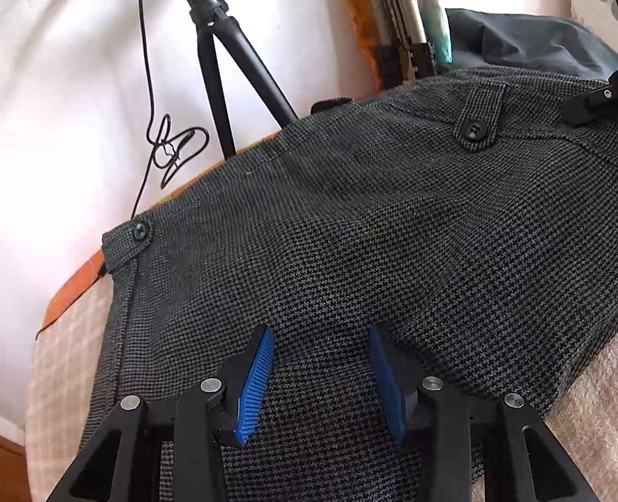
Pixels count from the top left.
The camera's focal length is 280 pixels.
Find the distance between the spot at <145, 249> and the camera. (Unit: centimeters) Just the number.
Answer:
19.7
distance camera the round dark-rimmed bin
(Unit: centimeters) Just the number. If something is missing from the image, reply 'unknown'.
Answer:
unknown
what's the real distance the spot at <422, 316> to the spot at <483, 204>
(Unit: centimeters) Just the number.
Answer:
5.7
